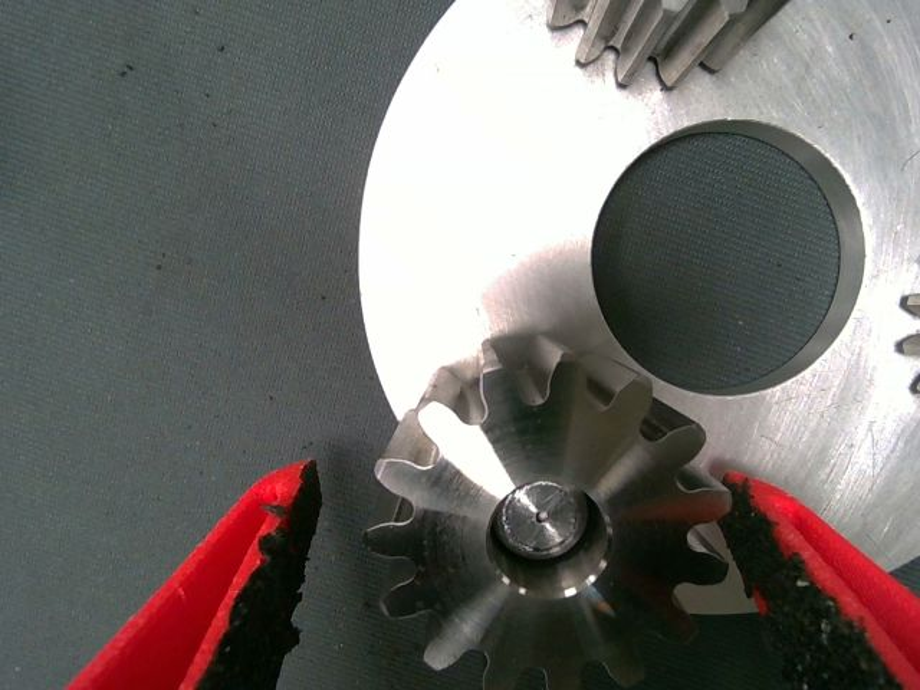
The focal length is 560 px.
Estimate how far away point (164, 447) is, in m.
0.118
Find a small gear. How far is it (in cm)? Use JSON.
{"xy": [554, 502], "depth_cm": 8.0}
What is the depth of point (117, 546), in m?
0.120
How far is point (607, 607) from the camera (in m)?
0.078
